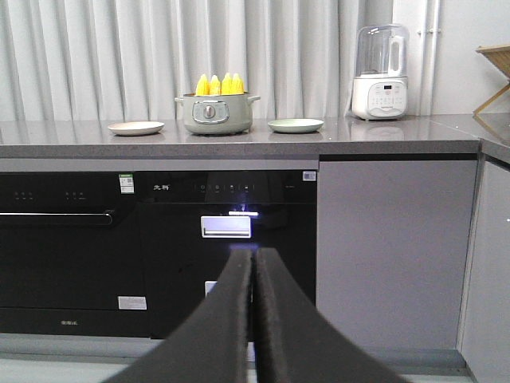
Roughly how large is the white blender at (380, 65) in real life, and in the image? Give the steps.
Actual size: about 35.8 cm
Edges: (379, 119), (381, 26)
Size in the image = sqrt((381 - 379)^2 + (119 - 26)^2) = 93 px
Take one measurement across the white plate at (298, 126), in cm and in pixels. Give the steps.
Actual size: about 17.4 cm
Edges: (269, 126), (321, 126)
Size in the image = 321 - 269 = 52 px
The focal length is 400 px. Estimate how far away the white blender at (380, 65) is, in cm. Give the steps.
Depth = focal length * actual size / size in the image = 400 * 35.8 / 93 = 154.0 cm
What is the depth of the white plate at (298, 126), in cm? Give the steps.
Depth = focal length * actual size / size in the image = 400 * 17.4 / 52 = 133.8 cm
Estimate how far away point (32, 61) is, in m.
1.869
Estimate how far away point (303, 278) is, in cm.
131.4
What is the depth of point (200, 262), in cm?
133.2
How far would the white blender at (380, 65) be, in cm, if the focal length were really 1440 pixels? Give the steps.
Depth = focal length * actual size / size in the image = 1440 * 35.8 / 93 = 554.3 cm
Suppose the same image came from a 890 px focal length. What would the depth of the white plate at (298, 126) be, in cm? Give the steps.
Depth = focal length * actual size / size in the image = 890 * 17.4 / 52 = 297.8 cm
